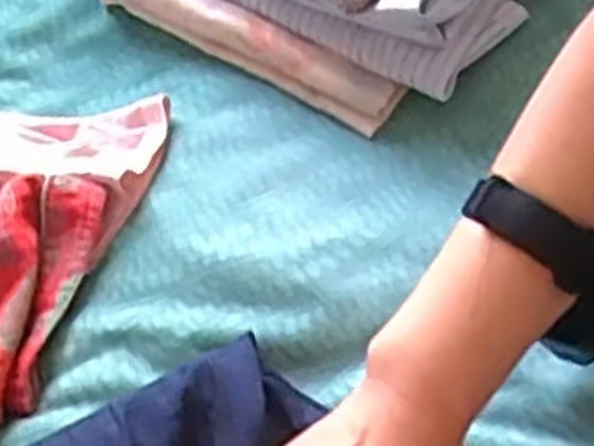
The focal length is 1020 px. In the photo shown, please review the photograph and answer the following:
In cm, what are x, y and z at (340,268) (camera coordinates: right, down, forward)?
(2.4, 2.4, 55.5)

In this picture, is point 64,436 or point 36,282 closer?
point 64,436

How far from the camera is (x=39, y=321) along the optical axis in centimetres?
57.1

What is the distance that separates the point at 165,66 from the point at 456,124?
197mm

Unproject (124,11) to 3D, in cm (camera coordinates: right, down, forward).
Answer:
(-11.9, -14.7, 70.0)

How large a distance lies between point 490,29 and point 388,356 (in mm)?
264

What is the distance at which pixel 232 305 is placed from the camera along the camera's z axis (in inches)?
21.97

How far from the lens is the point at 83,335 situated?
1.862 feet

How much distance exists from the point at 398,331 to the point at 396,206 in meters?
0.143

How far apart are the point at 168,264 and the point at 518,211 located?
221 mm

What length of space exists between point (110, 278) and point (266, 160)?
0.113 metres

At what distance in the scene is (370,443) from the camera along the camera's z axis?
0.427 metres

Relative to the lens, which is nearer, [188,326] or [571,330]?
[571,330]

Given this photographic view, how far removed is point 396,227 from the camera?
22.13 inches

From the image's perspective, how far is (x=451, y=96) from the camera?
60.3cm

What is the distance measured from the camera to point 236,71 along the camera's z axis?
0.649m

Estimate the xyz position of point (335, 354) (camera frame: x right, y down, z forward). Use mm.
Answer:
(20, 68, 540)

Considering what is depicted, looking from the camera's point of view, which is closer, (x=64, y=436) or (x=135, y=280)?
(x=64, y=436)

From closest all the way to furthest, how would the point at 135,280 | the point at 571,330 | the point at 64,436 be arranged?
1. the point at 571,330
2. the point at 64,436
3. the point at 135,280

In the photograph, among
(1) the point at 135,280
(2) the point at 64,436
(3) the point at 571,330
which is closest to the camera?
(3) the point at 571,330

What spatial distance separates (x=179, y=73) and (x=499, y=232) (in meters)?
0.295

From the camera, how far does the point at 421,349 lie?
43.0cm

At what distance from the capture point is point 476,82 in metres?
0.614
